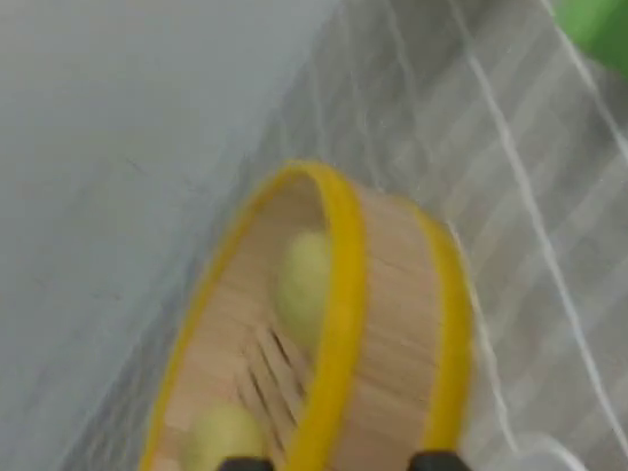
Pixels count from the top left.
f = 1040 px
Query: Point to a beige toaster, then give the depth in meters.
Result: I don't see the beige toaster anywhere in the frame.
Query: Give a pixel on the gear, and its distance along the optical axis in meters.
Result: I can't answer that: there isn't a gear in the photo.
Query: Point to the basket.
Result: (409,327)
Query: Guess how far point (609,364) is from the lens.
Result: 0.366 meters
Query: From this vantage point, how far off is point (542,426)?
Result: 0.387 meters
